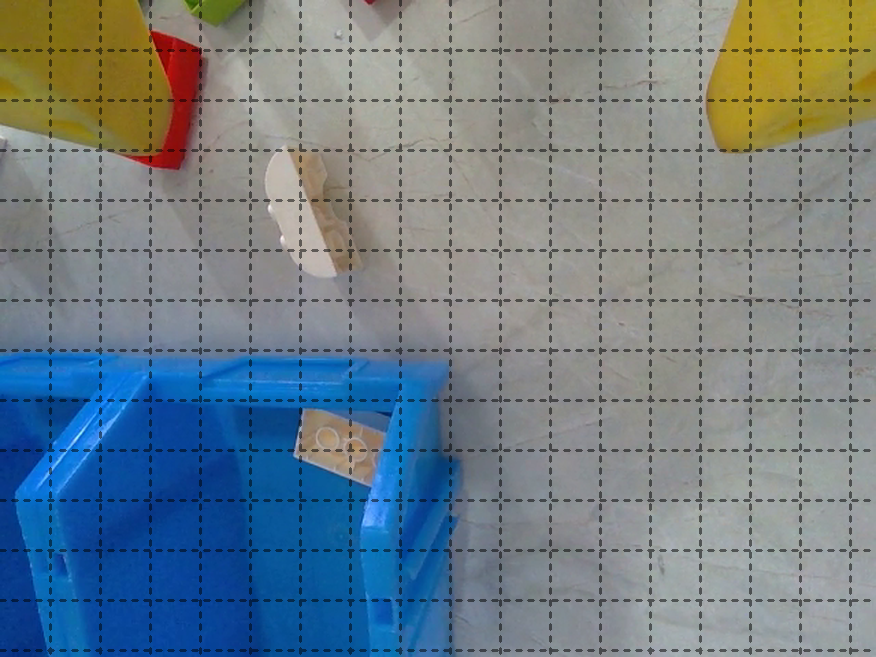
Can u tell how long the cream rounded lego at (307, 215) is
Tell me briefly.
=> Best guess, 6.3 centimeters.
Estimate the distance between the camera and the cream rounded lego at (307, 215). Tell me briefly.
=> 24.8 centimeters.
